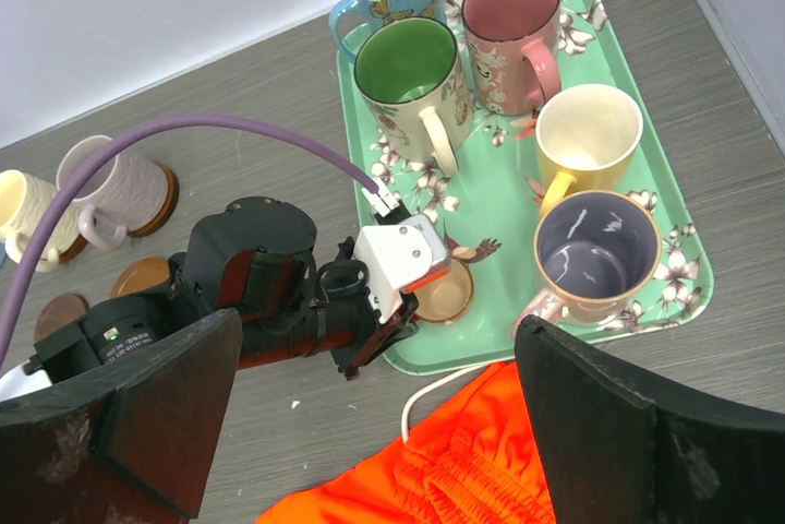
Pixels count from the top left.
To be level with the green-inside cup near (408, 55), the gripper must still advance 401 millimetres.
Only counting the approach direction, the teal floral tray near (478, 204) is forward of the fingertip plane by 289 millimetres.
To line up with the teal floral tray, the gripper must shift right.
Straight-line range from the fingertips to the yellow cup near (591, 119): 356 millimetres.
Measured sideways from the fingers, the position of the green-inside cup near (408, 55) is 29 millimetres right.
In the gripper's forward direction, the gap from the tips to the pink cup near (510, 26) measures 349 millimetres.
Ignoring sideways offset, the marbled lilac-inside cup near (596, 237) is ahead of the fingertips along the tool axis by 205 millimetres.
